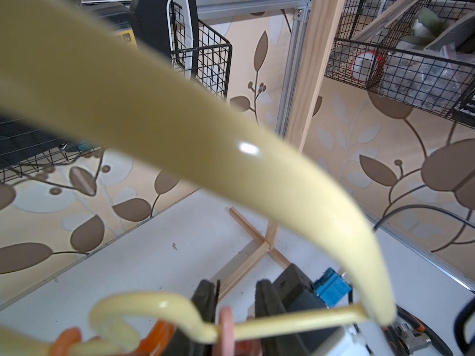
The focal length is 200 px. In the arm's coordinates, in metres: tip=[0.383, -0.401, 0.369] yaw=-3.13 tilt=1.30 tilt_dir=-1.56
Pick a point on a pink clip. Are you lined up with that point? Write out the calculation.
Pink clip: at (226, 321)
Where the gripper would land if lowered vertically: (236, 289)
Offset right in the image ≈ -0.004 m
Offset up in the image ≈ -0.017 m
Image right, in the arm's axes = (cos(yaw), sin(yaw)) = (cos(-3.13), sin(-3.13)) = (-1.000, -0.012)
Image up, in the arm's axes = (-sin(yaw), cos(yaw)) = (0.012, -1.000)
Move = offset right × image right + offset up × image up = -0.004 × (-1.000, -0.012) + (-0.017) × (0.012, -1.000) = (0.004, 0.017) m
Target = tip + move = (0.383, -0.401) + (0.004, 0.017) = (0.387, -0.384) m
Distance to move = √(0.004² + 0.017²) = 0.017 m
Lined up (within 0.02 m)? 0.017 < 0.02, so yes
